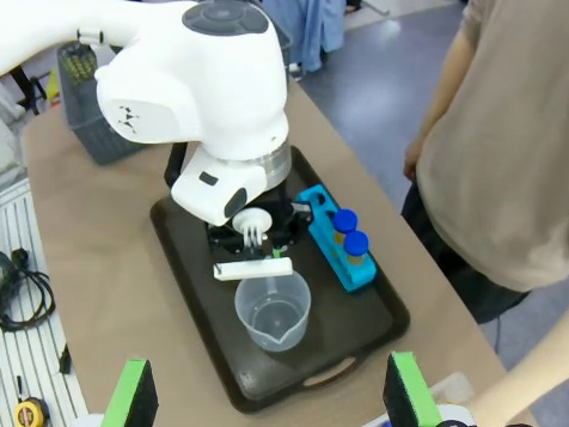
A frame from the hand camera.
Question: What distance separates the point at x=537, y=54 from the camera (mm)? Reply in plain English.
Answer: Roughly 426mm from the viewpoint.

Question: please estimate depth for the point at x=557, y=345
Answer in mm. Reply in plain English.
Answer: The point at x=557, y=345 sits about 427mm away.

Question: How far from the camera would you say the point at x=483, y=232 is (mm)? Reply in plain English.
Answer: I'd estimate 642mm.

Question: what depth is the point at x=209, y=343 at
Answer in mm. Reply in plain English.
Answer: 605mm or so.

